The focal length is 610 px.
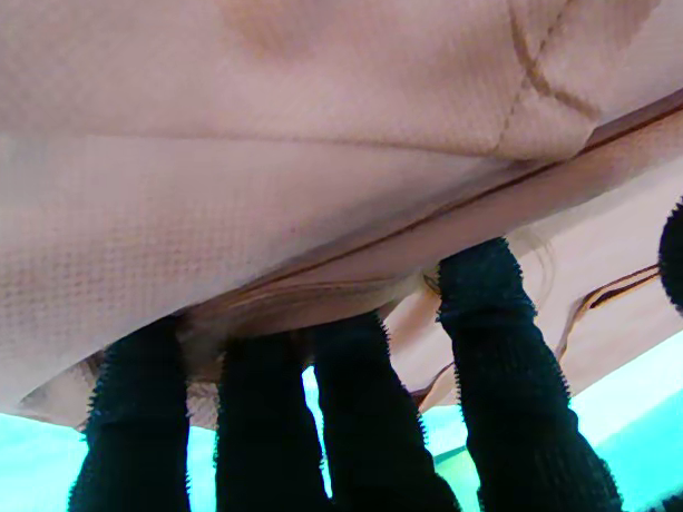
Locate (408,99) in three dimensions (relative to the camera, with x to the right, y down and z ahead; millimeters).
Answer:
(12, -27, 105)

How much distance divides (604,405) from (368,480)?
32.5 centimetres

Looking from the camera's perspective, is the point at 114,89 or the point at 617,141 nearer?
the point at 114,89

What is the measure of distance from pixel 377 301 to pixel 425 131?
0.043 metres

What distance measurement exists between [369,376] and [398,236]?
1.20 inches

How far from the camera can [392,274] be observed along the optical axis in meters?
0.133

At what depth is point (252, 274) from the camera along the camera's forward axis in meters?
0.127

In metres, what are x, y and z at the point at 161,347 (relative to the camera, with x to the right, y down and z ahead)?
(-0.035, 0.018, 0.125)

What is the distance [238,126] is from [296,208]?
0.023 meters

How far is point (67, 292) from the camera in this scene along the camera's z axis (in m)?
0.114

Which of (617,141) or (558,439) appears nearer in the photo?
(558,439)

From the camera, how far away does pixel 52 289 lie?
113 mm

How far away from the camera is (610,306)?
24.6 cm

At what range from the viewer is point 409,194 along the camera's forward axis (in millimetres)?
123

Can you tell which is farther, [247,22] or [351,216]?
[351,216]

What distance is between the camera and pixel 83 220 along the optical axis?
0.103 m

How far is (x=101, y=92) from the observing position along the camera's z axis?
0.086 meters

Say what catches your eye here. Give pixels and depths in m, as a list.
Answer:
- cloth (232, 67): 0.092 m
